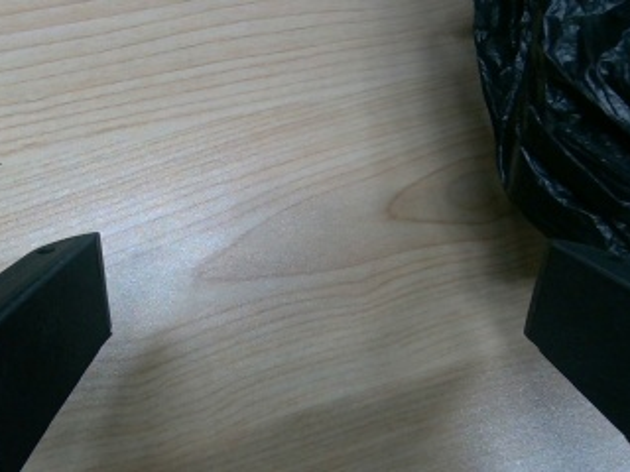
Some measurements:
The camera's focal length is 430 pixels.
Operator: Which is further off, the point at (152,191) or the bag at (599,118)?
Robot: The point at (152,191) is deeper.
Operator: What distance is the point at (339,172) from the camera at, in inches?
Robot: 5.3 in or so.
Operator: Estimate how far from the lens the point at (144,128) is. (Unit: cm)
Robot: Approximately 13.5 cm.
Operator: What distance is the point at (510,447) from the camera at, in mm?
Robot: 105 mm or so.
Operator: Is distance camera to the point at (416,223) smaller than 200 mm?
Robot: Yes.
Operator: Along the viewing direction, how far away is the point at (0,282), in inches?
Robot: Its depth is about 2.5 in.
